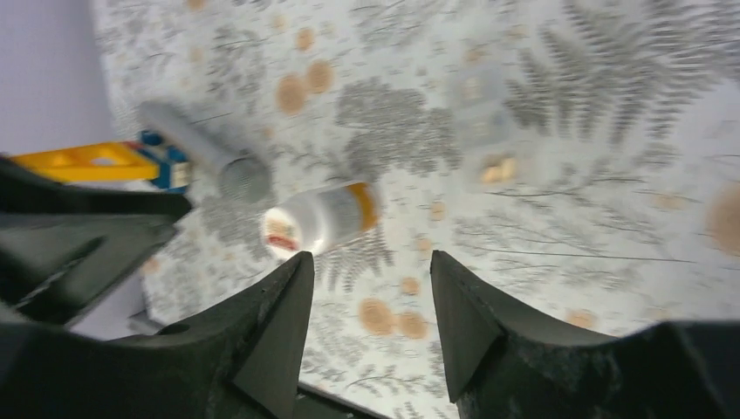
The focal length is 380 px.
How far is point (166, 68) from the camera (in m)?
0.480
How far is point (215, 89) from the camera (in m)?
0.436
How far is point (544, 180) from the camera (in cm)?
26.9
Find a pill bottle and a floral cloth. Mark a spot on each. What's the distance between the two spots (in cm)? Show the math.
Pill bottle: at (325, 217), depth ~ 27.8 cm
Floral cloth: at (309, 78), depth ~ 36.1 cm
Gap in the image plane ~ 13.5 cm
Depth gap = 36.1 - 27.8 = 8.3 cm
Straight-line distance = sqrt(gap in the image plane**2 + depth gap**2) = sqrt(13.5**2 + 8.3**2) = 15.8 cm
